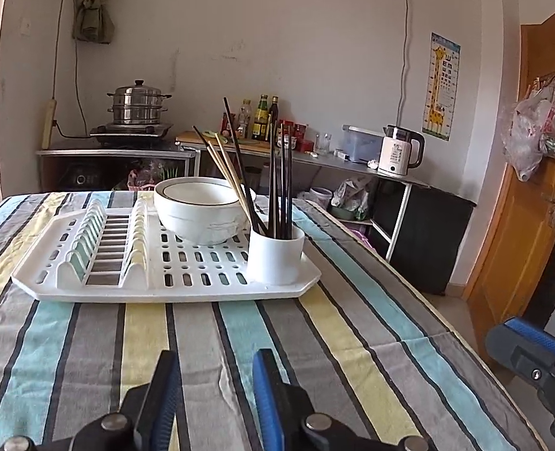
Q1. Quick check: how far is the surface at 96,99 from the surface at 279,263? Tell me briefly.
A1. The distance is about 5.6 feet.

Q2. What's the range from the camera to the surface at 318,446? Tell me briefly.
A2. It's 0.2 feet away.

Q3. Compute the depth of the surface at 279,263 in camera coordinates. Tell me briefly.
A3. I'd say 1.3 feet.

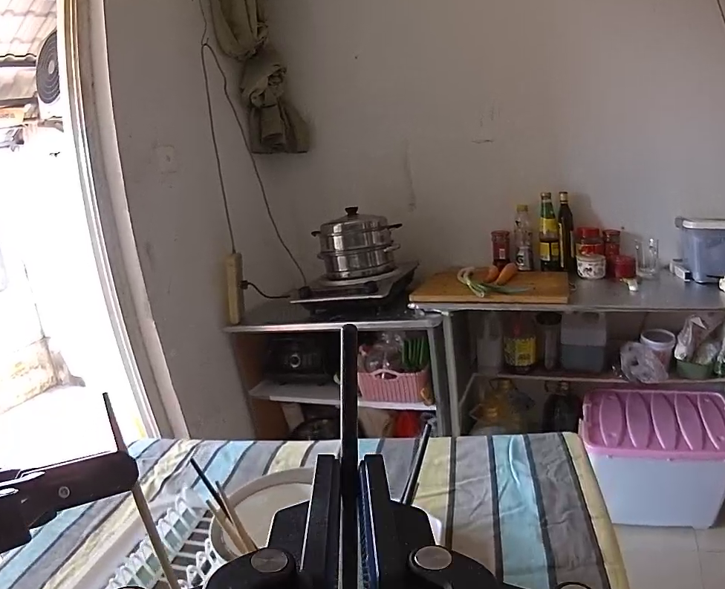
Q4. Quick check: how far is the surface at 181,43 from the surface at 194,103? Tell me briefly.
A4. The distance is about 0.8 feet.

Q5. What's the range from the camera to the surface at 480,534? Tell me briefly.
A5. It's 1.4 feet away.

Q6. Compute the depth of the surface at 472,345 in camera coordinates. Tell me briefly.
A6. I'd say 4.9 feet.

